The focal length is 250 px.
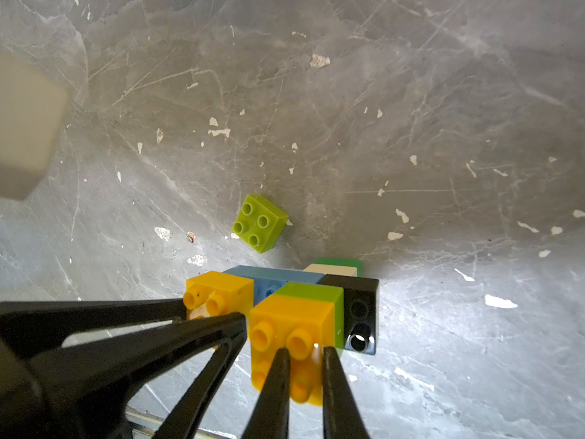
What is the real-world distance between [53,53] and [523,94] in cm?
40.6

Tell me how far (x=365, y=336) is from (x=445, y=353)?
7.6 centimetres

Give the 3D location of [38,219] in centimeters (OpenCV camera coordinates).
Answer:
(-29.8, 0.0, 30.2)

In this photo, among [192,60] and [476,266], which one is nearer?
[476,266]

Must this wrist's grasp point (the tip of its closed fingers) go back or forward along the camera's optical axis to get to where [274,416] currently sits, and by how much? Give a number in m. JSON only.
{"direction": "back", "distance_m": 0.032}

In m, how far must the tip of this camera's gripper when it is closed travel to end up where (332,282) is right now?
0.04

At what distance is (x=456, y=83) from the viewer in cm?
13.8

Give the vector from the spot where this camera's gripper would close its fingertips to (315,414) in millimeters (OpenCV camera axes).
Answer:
(14, 91, 96)

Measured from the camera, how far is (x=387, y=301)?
163 mm

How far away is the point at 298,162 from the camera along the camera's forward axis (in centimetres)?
17.7

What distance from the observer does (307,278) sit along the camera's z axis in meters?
0.13

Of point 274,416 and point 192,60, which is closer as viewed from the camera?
point 274,416

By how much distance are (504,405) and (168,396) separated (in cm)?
28.0

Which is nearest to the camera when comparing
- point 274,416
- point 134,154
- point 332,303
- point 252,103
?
point 274,416

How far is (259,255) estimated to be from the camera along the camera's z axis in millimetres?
196

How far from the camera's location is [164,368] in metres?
0.09

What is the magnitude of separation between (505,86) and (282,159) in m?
0.14

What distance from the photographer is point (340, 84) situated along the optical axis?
0.16 meters

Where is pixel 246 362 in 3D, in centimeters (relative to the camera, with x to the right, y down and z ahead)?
(-3.9, 11.3, 20.9)

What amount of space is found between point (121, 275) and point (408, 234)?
272mm

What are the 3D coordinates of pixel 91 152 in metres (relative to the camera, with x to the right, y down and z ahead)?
(-0.203, -0.063, 0.257)

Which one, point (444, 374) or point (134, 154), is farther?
point (134, 154)

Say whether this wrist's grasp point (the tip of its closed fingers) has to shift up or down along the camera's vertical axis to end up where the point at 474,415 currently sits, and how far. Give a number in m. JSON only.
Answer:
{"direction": "down", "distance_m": 0.065}

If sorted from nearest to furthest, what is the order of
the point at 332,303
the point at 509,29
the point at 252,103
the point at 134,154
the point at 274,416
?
the point at 274,416 → the point at 332,303 → the point at 509,29 → the point at 252,103 → the point at 134,154

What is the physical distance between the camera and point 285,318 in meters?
0.09

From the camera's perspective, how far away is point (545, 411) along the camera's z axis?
0.14 m

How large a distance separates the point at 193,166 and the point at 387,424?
0.24 meters
